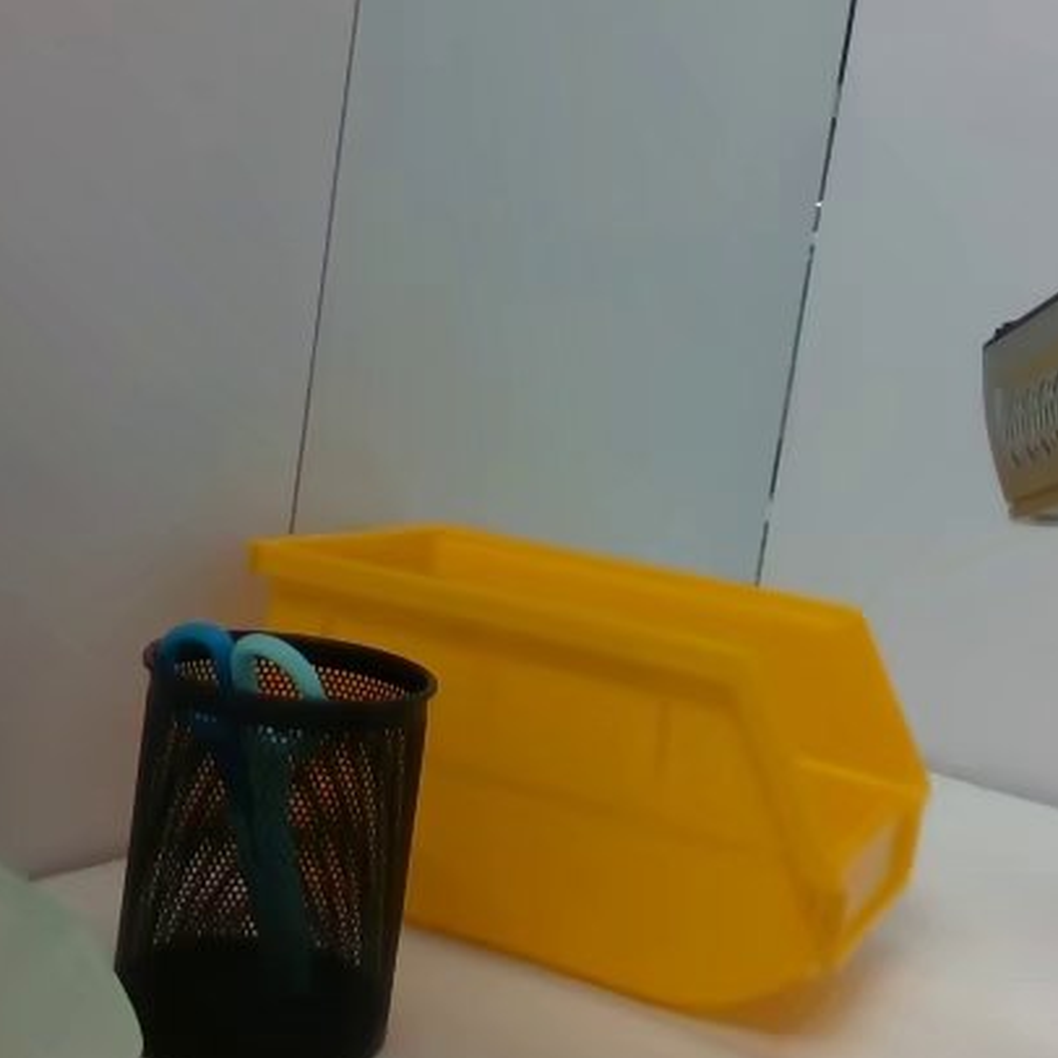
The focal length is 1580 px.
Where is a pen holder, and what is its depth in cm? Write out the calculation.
Position in the image: (274, 803)
Edge pixels: (132, 846), (404, 871)
Size in the image = sqrt((404 - 132)^2 + (871 - 846)^2) = 273 px
True size ≈ 7.5 cm
Depth = focal length * true size / size in the image = 1580 * 7.5 / 273 = 43.4 cm
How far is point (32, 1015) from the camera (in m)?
0.351
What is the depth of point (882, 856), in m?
0.534
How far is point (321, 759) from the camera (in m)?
0.413
